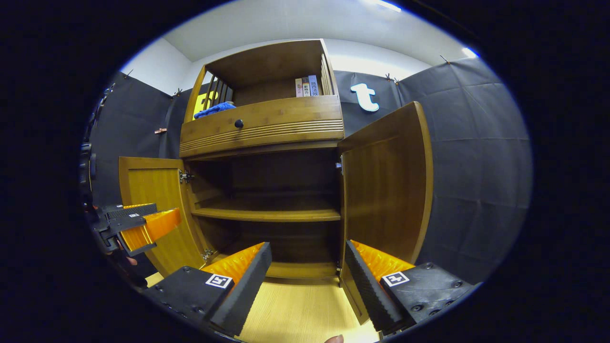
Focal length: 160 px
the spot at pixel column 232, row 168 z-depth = 0.795 metres
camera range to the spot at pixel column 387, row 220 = 0.174 metres
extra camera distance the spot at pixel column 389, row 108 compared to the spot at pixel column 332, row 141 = 0.544 metres
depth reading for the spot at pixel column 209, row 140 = 0.391 metres
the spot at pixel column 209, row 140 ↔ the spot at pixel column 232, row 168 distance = 0.430 metres
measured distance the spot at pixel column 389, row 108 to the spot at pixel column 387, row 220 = 1.113 metres
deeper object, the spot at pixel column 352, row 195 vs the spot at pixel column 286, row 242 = the spot at pixel column 286, row 242
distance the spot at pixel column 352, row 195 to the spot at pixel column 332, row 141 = 0.167 metres
